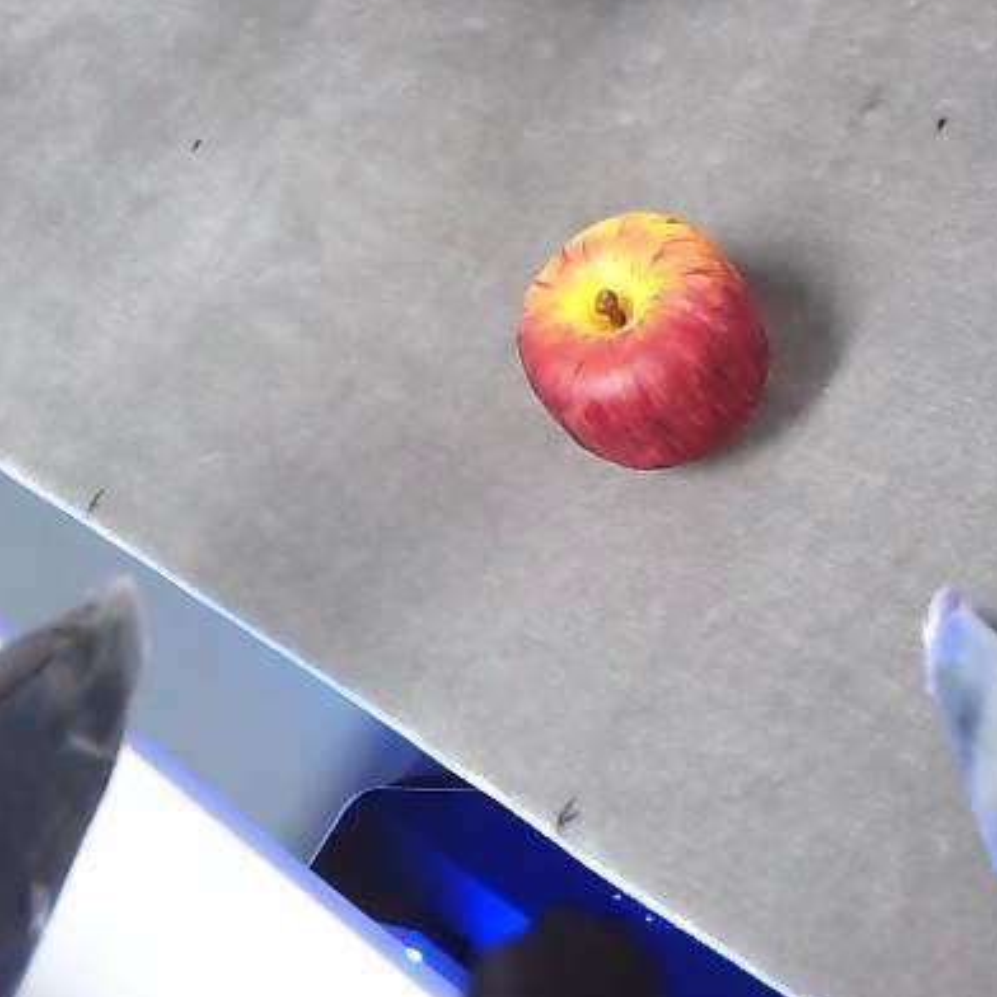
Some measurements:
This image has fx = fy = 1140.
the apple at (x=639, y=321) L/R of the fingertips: right
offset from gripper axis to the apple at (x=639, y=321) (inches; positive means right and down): (1.1, 0.8)
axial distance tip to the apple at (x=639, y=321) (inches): 7.3
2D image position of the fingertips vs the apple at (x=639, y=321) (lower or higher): lower
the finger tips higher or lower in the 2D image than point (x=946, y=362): lower
